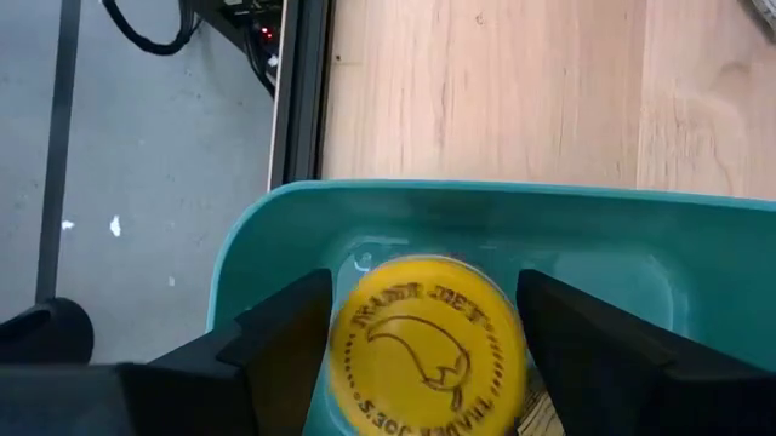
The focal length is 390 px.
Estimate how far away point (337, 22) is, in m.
0.204
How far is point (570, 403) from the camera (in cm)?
8.7
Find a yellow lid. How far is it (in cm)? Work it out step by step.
Position in the image: (427, 353)
Edge pixels: (331, 346), (524, 346)
Apparent size = 524 - 331 = 193 px
Physical size: about 4.2 cm
Distance from the camera = focal length * physical size / apparent size = 390 * 4.2 / 193 = 8.5 cm
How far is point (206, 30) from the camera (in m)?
1.142
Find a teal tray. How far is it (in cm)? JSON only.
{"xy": [669, 253], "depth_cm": 17.1}
